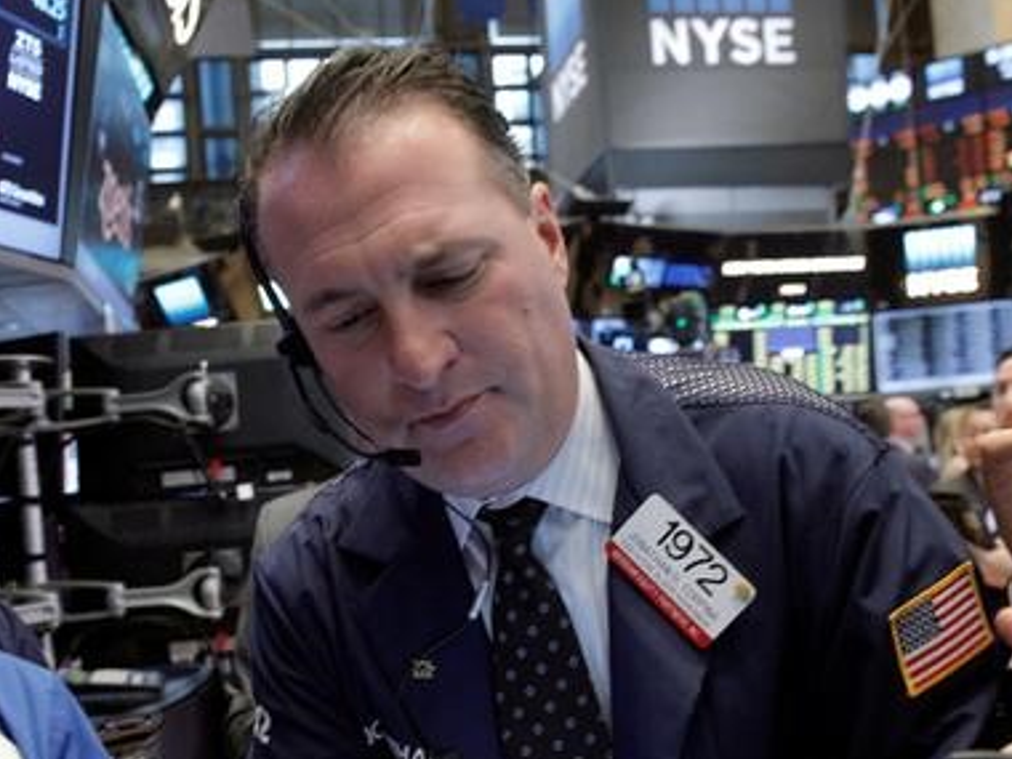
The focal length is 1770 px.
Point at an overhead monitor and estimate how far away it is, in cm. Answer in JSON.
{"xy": [113, 169], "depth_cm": 287.7}
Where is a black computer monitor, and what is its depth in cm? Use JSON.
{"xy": [198, 451], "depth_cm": 196.5}
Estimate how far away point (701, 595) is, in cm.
97.1
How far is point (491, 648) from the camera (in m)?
1.009
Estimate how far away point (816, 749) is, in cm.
99.5
